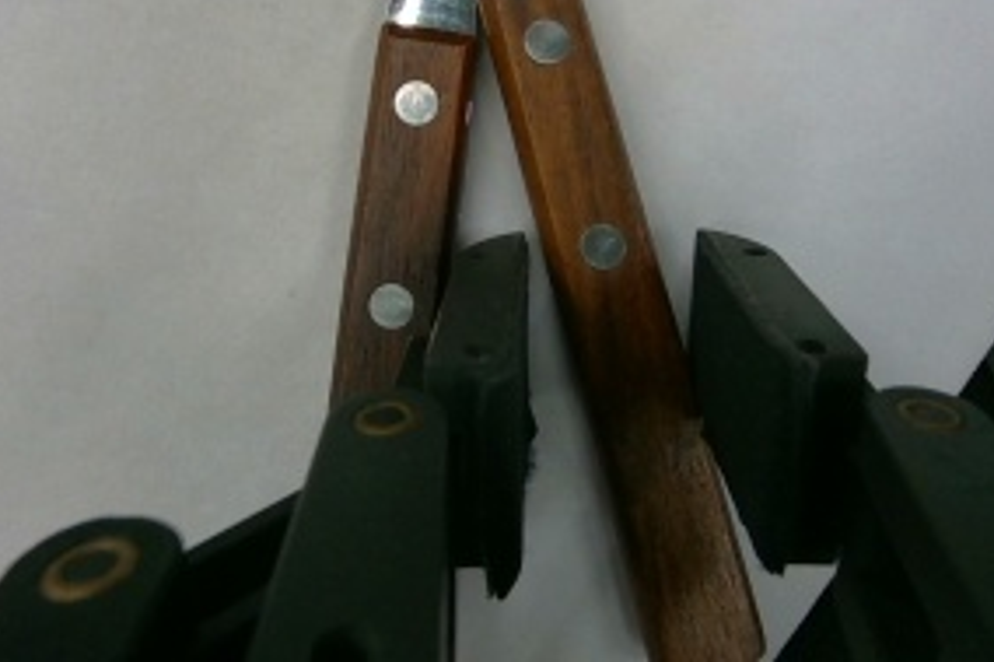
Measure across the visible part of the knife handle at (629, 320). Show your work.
Physical size ≈ 1.4 cm
Opposite edges: (573, 336), (671, 310)
Apparent size = √((671 - 573)² + (336 - 310)²) = 101 px
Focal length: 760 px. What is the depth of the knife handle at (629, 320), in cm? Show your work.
Depth = focal length × physical size / apparent size = 760 × 1.4 / 101 = 10.5 cm
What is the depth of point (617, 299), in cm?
10.0
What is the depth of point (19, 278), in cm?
10.7
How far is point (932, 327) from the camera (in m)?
0.115
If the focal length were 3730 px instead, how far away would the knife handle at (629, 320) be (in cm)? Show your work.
Depth = focal length × physical size / apparent size = 3730 × 1.4 / 101 = 51.7 cm
